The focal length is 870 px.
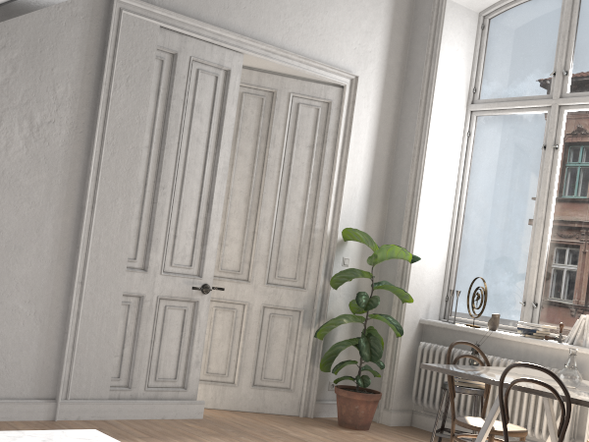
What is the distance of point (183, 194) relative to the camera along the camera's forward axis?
6440 millimetres

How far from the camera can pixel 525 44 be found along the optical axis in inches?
300

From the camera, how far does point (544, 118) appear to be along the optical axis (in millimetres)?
7373

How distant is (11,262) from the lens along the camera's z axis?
219 inches

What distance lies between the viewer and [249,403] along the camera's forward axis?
7158 millimetres

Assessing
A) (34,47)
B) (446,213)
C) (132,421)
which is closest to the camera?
(34,47)

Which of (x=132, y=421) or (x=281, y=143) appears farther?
(x=281, y=143)

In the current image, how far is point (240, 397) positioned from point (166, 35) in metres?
2.95

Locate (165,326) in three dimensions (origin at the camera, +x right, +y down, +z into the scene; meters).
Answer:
(-0.96, 0.78, 6.40)

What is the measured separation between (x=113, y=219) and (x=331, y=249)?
82.5 inches

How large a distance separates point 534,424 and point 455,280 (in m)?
1.60

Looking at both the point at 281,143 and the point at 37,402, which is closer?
the point at 37,402

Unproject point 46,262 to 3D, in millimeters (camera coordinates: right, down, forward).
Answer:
(-1647, 277, 5714)

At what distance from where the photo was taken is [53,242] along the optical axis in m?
5.74

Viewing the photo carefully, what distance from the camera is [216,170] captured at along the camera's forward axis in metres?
6.61

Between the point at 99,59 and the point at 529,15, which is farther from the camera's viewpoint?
the point at 529,15

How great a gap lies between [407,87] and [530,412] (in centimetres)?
302

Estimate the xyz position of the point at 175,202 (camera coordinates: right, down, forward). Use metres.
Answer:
(-0.88, -0.13, 6.41)

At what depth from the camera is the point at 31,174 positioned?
562cm

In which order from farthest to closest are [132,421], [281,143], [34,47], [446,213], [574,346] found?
1. [446,213]
2. [281,143]
3. [574,346]
4. [132,421]
5. [34,47]

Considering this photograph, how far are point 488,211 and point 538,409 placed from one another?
6.09ft

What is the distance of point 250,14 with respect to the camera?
6.74m

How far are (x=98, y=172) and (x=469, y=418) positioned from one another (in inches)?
116
